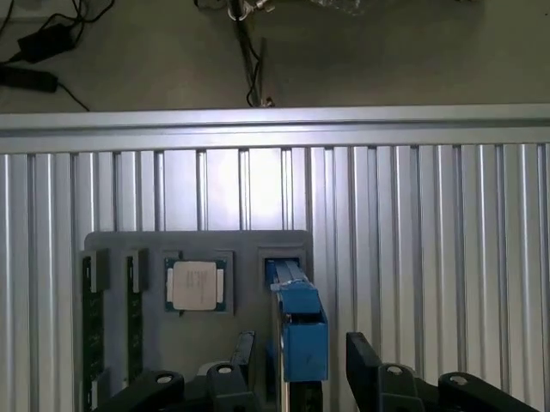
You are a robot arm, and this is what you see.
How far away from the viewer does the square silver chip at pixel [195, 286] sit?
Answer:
28.6 centimeters
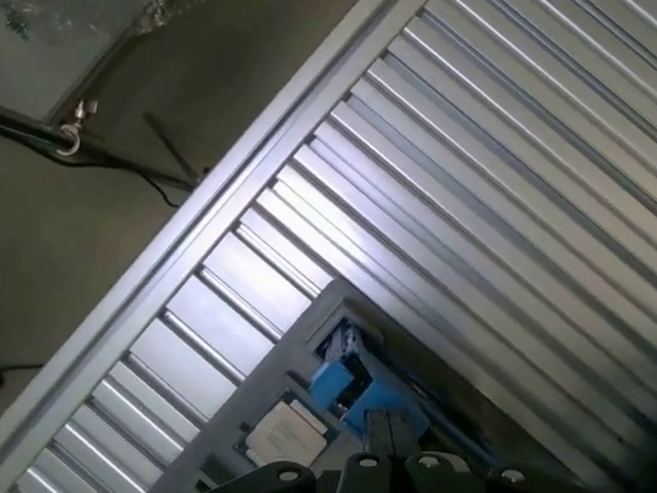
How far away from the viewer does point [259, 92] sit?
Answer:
118.2 centimeters
